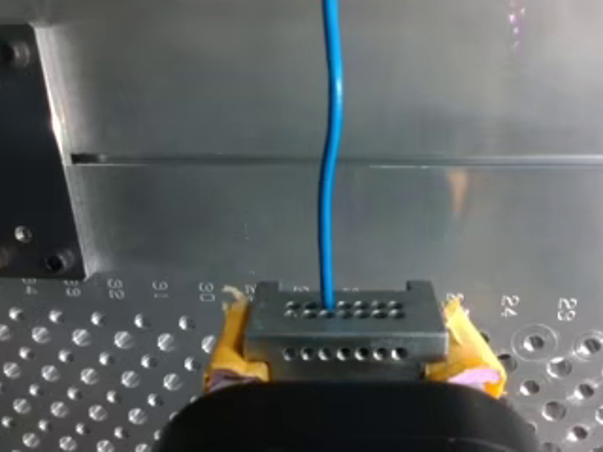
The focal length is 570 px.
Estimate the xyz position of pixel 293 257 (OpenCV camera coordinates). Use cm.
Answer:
(-0.3, 1.2, 22.0)

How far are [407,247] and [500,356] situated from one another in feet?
0.191

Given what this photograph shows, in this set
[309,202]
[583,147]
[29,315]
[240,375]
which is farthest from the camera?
[29,315]

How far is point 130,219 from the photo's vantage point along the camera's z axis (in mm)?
231

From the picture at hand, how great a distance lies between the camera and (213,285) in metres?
0.233

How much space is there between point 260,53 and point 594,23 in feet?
0.350

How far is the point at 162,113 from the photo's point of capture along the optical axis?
0.213 meters

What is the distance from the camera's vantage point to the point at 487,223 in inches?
7.84

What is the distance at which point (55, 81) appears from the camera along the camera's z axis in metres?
0.217

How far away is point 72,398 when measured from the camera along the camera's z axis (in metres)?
0.270

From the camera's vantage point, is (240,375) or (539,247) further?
(539,247)

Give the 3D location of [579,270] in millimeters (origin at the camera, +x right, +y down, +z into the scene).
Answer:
(99, 16, 197)

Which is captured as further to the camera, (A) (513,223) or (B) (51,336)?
(B) (51,336)

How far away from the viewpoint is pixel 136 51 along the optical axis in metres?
0.207

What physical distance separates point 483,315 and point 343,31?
4.51 inches

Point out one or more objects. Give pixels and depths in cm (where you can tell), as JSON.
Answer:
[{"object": "grey perforated block", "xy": [347, 324], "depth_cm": 11.4}, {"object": "blue cable", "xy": [330, 170]}]

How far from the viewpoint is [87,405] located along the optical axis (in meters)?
0.269

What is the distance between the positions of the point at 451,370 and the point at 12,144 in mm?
192
